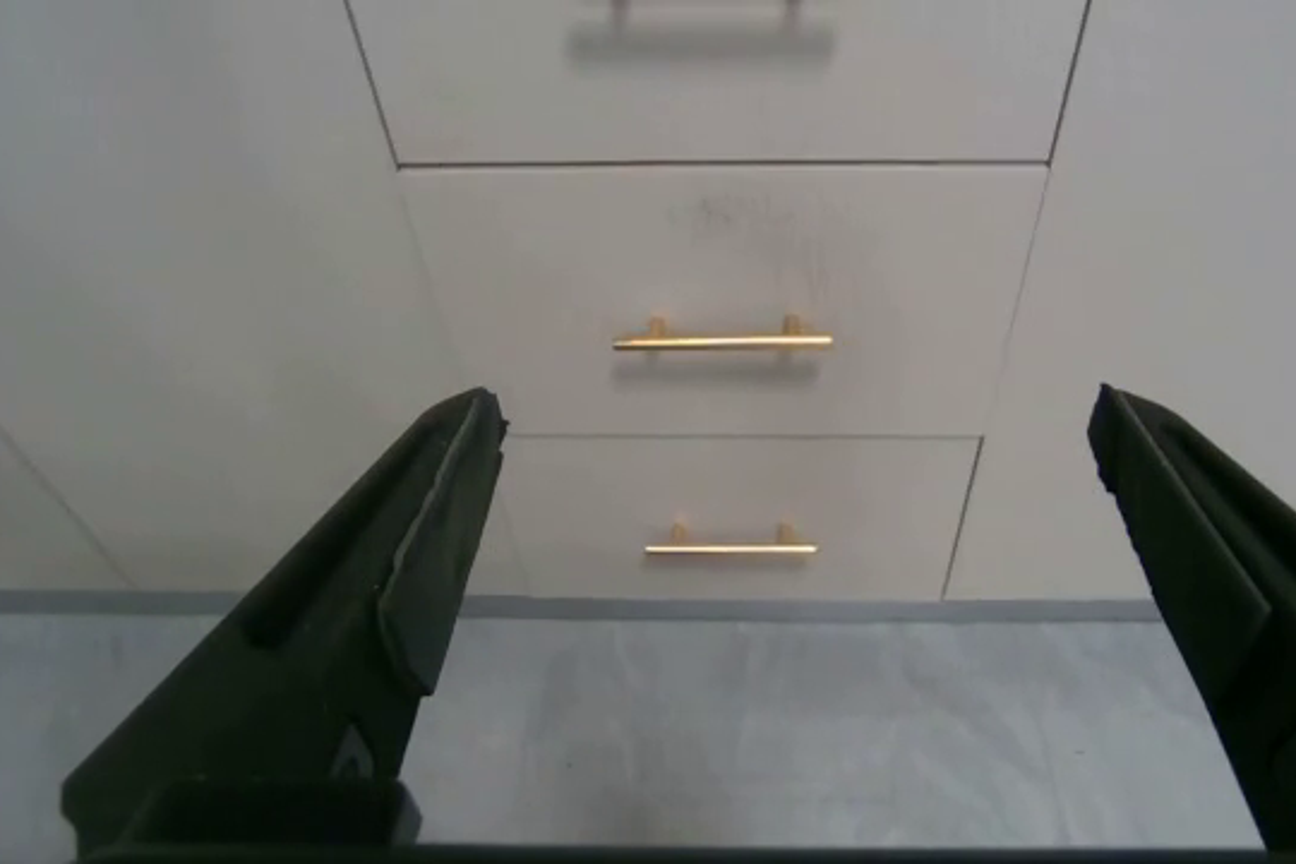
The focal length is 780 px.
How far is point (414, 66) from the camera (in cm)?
42.1
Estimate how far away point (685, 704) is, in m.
0.77
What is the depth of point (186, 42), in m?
0.41
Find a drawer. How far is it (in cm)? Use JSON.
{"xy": [514, 80], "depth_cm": 42.5}
